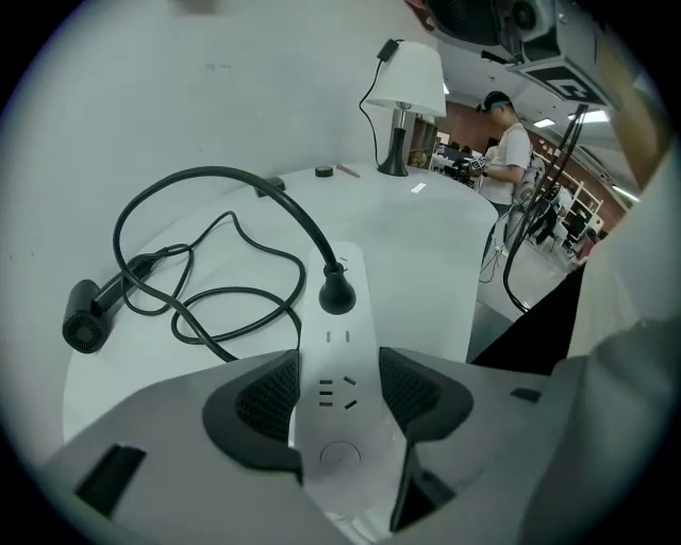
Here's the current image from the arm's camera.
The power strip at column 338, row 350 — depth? It's 9.7 centimeters away.
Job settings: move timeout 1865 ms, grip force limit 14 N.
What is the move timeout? The move timeout is 1865 ms.
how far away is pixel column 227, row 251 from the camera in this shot Maybe 19.0 centimeters.
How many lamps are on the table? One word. One
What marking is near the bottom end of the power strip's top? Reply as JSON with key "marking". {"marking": "circle outline"}
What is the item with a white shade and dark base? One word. Lamp
